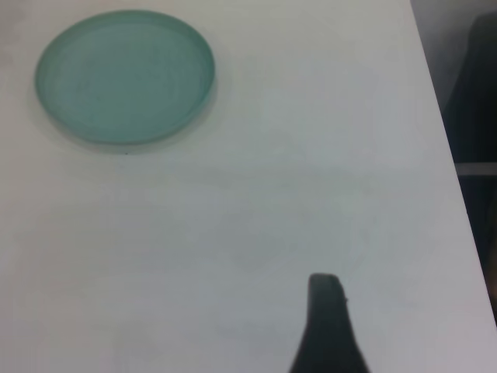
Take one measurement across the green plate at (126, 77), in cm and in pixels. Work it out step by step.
True size ≈ 20.3 cm
Edge pixels: (36, 76), (213, 76)
Apparent size = 213 - 36 = 177 px
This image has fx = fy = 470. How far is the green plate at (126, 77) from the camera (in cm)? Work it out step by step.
Distance = focal length · true size / apparent size = 470 · 20.3 / 177 = 53.9 cm
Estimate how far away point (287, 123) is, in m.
0.54
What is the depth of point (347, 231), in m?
0.48
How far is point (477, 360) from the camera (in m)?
0.42
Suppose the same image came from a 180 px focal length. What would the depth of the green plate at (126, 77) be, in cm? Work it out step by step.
Distance = focal length · true size / apparent size = 180 · 20.3 / 177 = 20.6 cm
